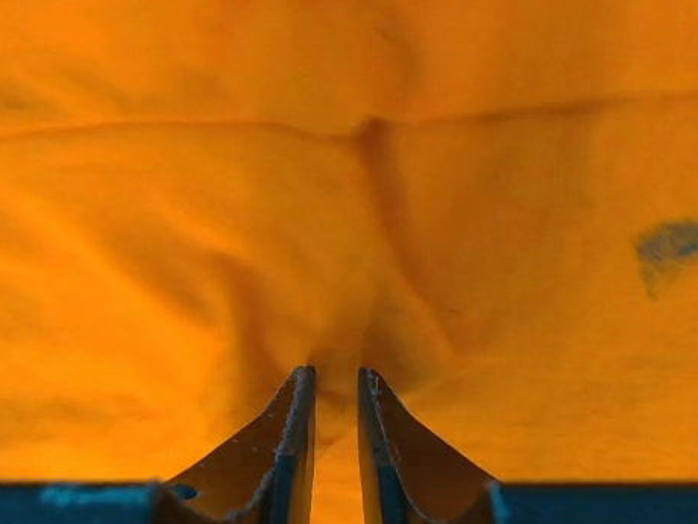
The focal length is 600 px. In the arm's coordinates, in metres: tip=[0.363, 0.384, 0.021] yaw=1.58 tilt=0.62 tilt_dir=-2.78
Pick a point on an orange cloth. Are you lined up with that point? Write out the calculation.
Orange cloth: pixel (164, 170)
Where the gripper would land if it went straight down: (340, 373)
Offset right in the picture ≈ -0.044 m
Offset up in the picture ≈ 0.052 m
Picture right, in the arm's axes = (cos(yaw), sin(yaw)) = (cos(1.58), sin(1.58)) = (-0.009, 1.000)
Picture up, in the arm's axes = (-sin(yaw), cos(yaw)) = (-1.000, -0.009)
Move = offset right × picture right + offset up × picture up = -0.044 × (-0.009, 1.000) + 0.052 × (-1.000, -0.009) = (-0.052, -0.044) m
New position = tip + move = (0.363, 0.384) + (-0.052, -0.044) = (0.311, 0.340) m
Length of the move = √((-0.052)² + (-0.044)²) = 0.068 m
Lined up (within 0.02 m)? 0.068 ≥ 0.02, so no
